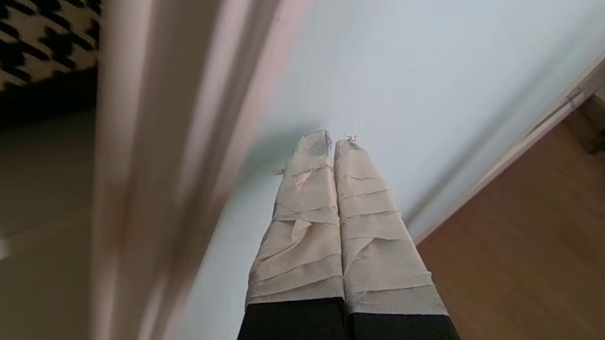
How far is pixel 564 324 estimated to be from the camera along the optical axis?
1139 millimetres

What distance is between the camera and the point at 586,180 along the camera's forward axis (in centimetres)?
151.4

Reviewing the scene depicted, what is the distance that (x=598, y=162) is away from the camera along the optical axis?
5.247ft

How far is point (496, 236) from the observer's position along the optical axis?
4.075ft

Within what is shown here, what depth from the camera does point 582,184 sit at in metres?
1.494

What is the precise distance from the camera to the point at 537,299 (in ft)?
3.821

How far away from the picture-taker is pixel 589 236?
4.451ft

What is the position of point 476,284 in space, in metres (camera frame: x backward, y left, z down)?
(-1.116, -0.421, 0.278)

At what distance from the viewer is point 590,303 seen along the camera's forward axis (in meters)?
1.205

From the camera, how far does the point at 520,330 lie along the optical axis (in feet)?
3.523
